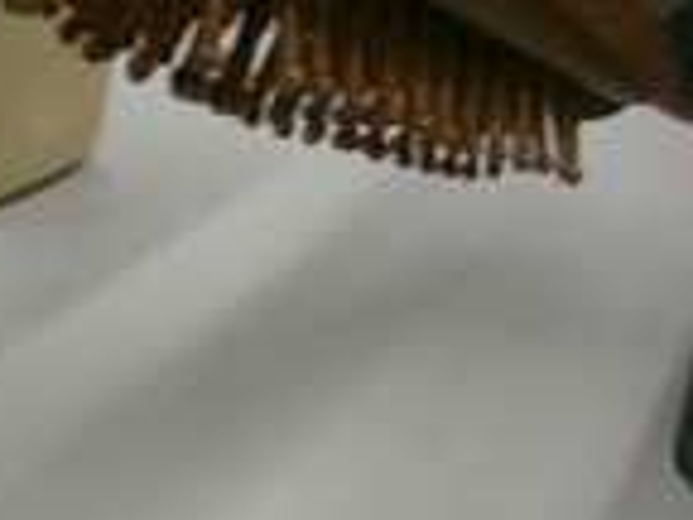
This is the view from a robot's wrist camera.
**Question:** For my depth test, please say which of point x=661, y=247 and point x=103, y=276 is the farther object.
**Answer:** point x=661, y=247

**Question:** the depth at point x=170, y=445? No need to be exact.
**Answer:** 27 cm

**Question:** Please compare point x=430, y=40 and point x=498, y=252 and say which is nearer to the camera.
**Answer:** point x=430, y=40

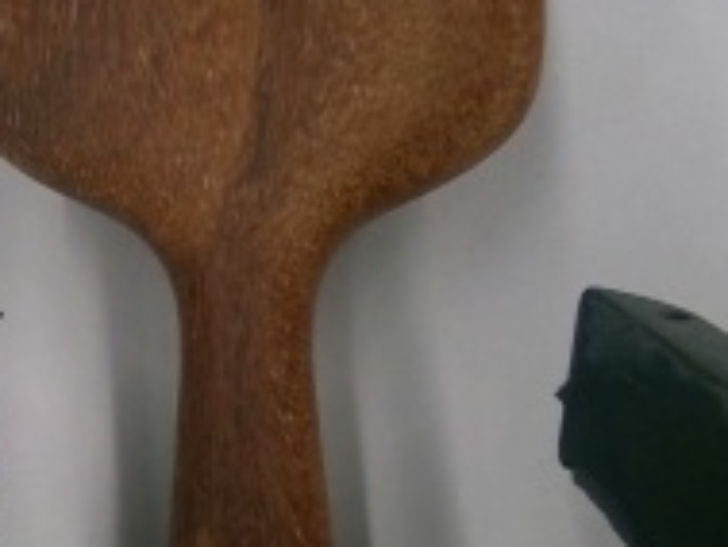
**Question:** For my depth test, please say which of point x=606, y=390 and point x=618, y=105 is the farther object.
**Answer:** point x=618, y=105

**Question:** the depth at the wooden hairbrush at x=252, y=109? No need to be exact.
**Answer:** 10 cm

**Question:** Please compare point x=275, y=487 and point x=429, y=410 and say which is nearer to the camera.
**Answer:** point x=275, y=487

